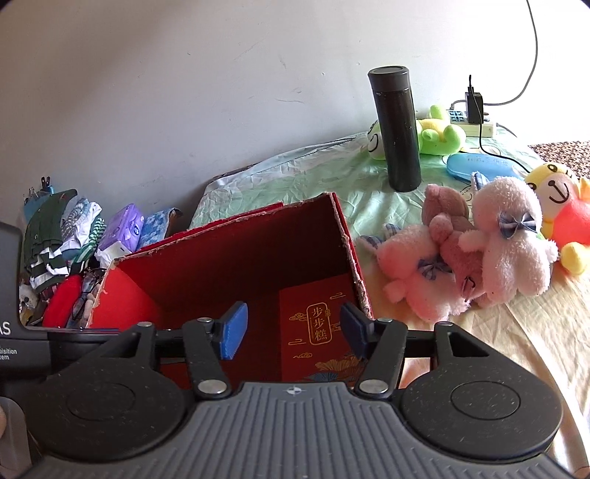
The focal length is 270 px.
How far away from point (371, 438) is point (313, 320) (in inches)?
9.17

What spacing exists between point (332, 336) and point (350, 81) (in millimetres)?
547

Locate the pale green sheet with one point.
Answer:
(332, 166)

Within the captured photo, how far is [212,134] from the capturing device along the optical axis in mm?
626

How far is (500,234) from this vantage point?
196 mm

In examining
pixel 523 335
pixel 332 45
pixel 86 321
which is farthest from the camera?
pixel 332 45

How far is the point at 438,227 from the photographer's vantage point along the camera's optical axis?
26.2 cm

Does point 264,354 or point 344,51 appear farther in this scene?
point 344,51

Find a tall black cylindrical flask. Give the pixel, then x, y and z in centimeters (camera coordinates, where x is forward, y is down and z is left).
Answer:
(396, 129), at (36.8, -16.3, -15.1)

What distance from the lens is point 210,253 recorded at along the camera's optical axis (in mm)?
306

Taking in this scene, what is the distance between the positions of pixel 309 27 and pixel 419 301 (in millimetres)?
560

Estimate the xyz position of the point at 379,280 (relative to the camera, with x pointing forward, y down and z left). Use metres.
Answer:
(0.325, 0.051, -0.102)

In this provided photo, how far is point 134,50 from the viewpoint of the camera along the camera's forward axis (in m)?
0.449

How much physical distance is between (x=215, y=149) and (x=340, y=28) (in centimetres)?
42.4

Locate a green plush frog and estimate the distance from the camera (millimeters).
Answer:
(439, 135), 433 millimeters

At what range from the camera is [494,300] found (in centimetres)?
18.6

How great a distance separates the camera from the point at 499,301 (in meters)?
0.182

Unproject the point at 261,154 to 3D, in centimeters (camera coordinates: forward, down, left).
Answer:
(66.9, -21.2, 8.5)

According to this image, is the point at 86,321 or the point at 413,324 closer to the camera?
the point at 413,324

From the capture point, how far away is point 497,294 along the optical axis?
18.1 cm
